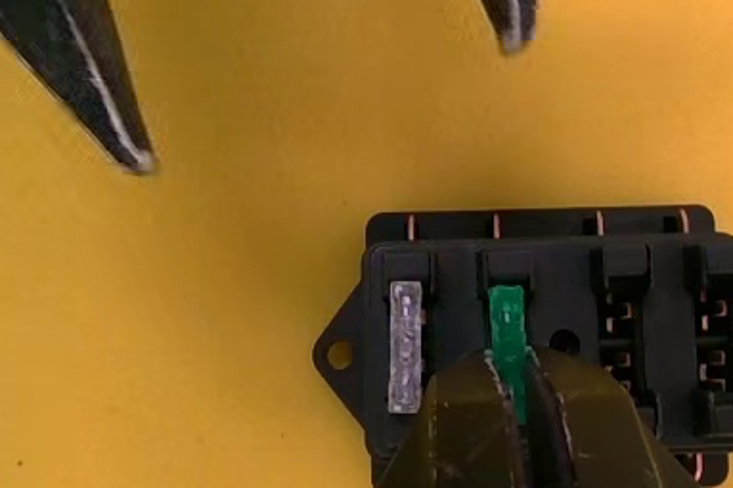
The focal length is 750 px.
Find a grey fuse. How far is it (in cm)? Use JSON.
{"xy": [406, 345], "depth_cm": 11.2}
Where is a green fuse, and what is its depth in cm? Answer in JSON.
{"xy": [502, 322], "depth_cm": 10.7}
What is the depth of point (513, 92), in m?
0.14
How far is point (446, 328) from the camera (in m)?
0.12
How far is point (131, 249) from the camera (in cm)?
13.9
